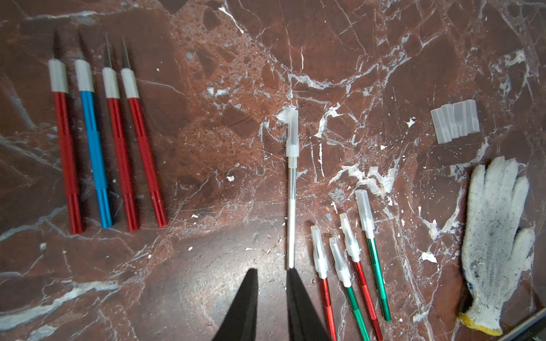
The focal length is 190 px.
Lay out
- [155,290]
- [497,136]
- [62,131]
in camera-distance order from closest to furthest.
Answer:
[62,131]
[155,290]
[497,136]

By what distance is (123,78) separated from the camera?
143mm

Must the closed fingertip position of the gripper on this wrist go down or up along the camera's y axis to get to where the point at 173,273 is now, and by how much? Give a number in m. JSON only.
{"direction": "down", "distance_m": 0.030}

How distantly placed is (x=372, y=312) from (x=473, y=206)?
0.191 meters

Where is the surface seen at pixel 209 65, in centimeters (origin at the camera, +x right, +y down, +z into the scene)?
(-5.4, -8.4, 16.5)

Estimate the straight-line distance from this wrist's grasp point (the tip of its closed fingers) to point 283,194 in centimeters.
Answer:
9.4

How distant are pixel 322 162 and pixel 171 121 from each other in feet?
0.468

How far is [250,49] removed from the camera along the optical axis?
0.174m

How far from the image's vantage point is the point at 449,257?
24.7cm

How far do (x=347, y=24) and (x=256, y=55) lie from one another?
0.354 ft

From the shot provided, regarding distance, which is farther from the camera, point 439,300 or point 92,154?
point 439,300

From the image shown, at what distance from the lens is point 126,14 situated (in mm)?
148

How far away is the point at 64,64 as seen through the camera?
0.138 m

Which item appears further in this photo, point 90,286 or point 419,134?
point 419,134

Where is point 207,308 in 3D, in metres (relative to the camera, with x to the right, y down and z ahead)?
(-0.056, 0.113, 0.166)

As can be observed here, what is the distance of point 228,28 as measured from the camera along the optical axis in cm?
16.9

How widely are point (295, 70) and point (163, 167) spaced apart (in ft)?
0.477

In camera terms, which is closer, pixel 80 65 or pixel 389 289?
pixel 80 65

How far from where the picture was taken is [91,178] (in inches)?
5.65

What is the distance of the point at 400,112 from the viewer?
0.733ft

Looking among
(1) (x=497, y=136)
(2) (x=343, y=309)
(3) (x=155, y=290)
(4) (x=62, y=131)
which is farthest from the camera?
(1) (x=497, y=136)

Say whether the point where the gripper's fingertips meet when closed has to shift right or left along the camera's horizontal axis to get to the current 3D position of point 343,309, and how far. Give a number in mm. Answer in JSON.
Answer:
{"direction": "right", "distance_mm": 76}

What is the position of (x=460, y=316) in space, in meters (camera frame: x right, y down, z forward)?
(0.244, 0.177, 0.245)

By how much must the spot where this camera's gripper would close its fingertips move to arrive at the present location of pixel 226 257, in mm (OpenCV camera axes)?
(-40, 23, 74)

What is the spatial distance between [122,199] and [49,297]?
0.259 ft

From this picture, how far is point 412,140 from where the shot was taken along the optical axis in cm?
22.9

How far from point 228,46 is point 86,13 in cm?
10.3
